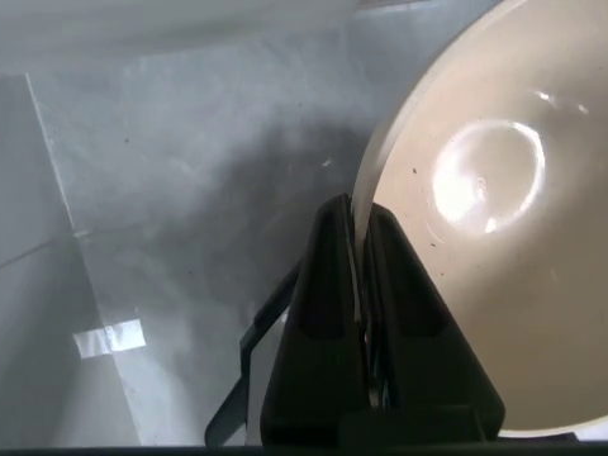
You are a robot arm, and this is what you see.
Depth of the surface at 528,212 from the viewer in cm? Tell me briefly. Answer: The surface at 528,212 sits about 17.1 cm away.
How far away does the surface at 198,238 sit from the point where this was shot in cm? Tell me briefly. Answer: Its depth is about 66.5 cm.
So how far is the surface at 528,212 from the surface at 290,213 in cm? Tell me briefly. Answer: Straight line: 50.6 cm.
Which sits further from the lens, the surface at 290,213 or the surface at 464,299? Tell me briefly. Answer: The surface at 290,213, I'd say.
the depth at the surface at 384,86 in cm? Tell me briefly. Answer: Looks like 62.0 cm.
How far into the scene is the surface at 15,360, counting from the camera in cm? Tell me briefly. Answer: Close to 49.4 cm.
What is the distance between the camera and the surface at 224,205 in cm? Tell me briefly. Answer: 65.3 cm.
